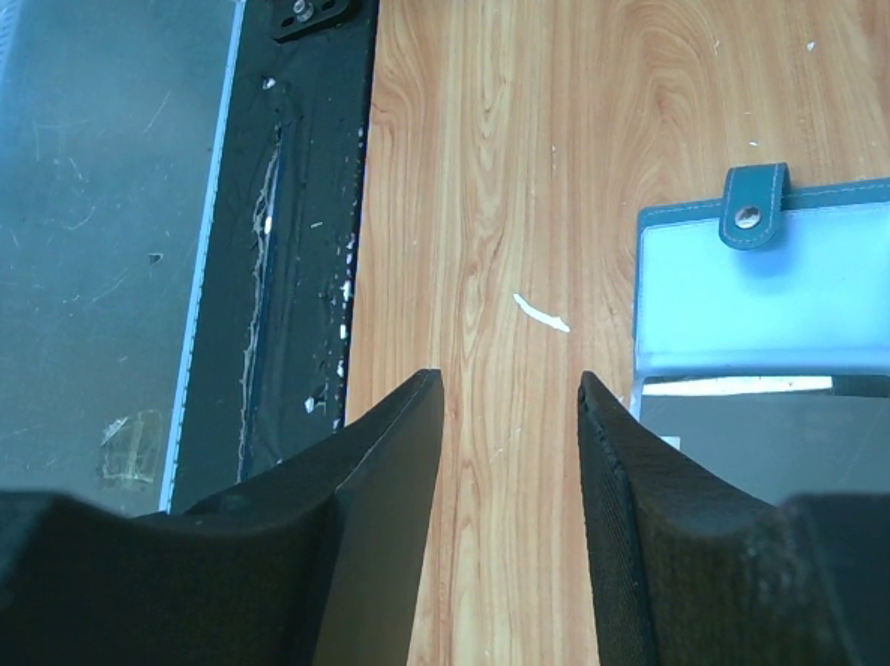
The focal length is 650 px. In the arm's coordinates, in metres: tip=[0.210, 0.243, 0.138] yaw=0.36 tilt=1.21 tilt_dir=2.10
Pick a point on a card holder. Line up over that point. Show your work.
Card holder: at (781, 357)
Where the gripper would land: (644, 439)
Offset right in the image ≈ 0.054 m
Offset up in the image ≈ 0.025 m
Image right, in the arm's axes = (cos(yaw), sin(yaw)) = (cos(0.36), sin(0.36)) = (0.936, 0.352)
Image up, in the arm's axes = (-sin(yaw), cos(yaw)) = (-0.352, 0.936)
Move = offset right · image right + offset up · image up = 0.054 · (0.936, 0.352) + 0.025 · (-0.352, 0.936) = (0.042, 0.042) m
Target = tip + move = (0.210, 0.243) + (0.042, 0.042) = (0.252, 0.285) m
Distance to move = √(0.042² + 0.042²) = 0.059 m
Lined up already (within 0.02 m)? 0.059 ≥ 0.02, so no
